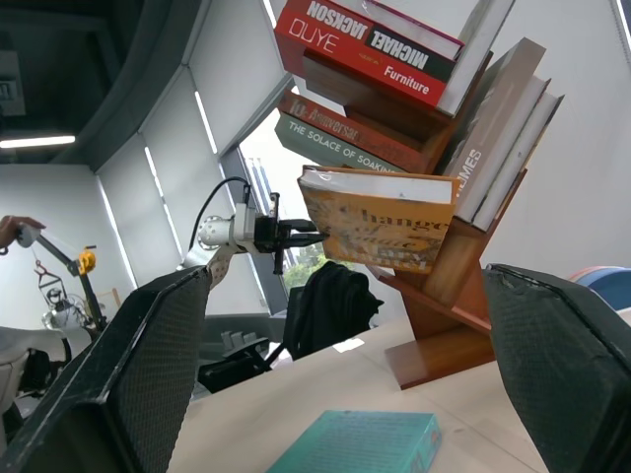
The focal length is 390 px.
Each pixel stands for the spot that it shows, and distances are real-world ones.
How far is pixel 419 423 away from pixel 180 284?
434 millimetres

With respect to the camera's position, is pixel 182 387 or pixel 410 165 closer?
pixel 182 387

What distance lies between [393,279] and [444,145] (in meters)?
0.214

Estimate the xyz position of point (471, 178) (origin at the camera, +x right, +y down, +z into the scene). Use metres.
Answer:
(0.222, -0.080, 0.533)

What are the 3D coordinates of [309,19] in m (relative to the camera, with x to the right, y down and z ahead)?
(0.000, -0.294, 0.523)

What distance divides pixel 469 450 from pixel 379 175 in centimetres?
30.8

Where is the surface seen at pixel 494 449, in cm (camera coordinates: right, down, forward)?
(18.8, 21.6, 39.5)

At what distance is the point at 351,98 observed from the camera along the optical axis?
0.627 m

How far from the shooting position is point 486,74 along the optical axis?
0.563 m

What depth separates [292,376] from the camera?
817 millimetres

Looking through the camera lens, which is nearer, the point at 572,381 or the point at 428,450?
the point at 572,381

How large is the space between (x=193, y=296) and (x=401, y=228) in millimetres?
421

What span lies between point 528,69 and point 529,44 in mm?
31

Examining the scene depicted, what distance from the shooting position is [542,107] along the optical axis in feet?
1.747

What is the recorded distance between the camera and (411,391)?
574 mm

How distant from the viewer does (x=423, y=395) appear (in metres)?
0.553

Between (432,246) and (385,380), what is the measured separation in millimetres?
259

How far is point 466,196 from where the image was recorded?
54.1cm

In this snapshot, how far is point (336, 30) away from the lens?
1.718 feet

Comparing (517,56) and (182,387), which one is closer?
(182,387)

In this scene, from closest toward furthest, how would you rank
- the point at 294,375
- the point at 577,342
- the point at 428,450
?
1. the point at 577,342
2. the point at 428,450
3. the point at 294,375

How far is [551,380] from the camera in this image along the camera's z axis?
7.2 centimetres

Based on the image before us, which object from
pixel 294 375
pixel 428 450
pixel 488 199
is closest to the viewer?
pixel 428 450
